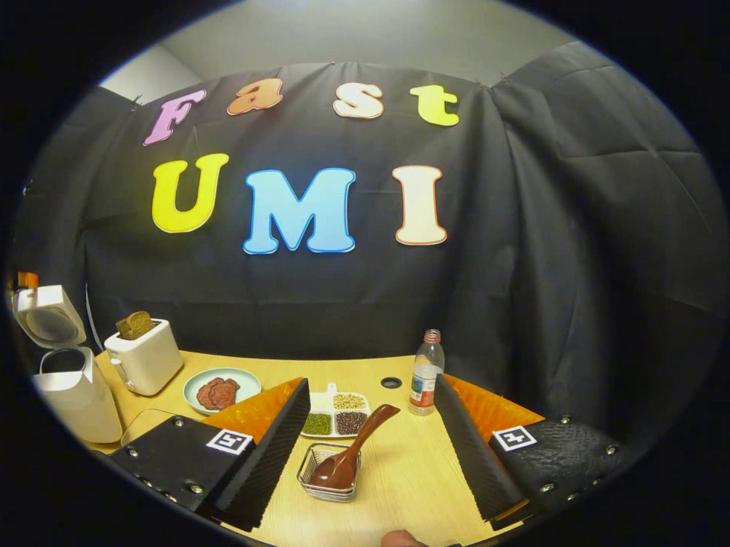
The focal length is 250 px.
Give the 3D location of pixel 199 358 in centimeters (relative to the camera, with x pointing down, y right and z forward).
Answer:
(30.2, -52.8, 60.1)

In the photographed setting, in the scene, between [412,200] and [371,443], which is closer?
[371,443]

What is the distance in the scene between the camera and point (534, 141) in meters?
0.600

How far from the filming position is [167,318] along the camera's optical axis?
0.692 m

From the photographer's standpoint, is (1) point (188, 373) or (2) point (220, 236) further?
(2) point (220, 236)

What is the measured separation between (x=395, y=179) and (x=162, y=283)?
0.948m

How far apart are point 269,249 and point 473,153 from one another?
82.9 centimetres

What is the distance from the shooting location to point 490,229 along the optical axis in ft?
2.399

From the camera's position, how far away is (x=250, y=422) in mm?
78

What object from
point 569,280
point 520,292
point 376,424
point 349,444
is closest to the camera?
point 376,424

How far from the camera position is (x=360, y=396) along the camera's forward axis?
1.634ft

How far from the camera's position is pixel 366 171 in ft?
2.427

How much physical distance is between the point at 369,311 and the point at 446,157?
681 millimetres

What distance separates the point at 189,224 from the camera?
67.5 centimetres

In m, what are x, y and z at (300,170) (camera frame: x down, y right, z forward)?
(-0.384, -0.211, 0.717)

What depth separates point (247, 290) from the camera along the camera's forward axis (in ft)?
2.383

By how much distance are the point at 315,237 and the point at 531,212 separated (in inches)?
27.63
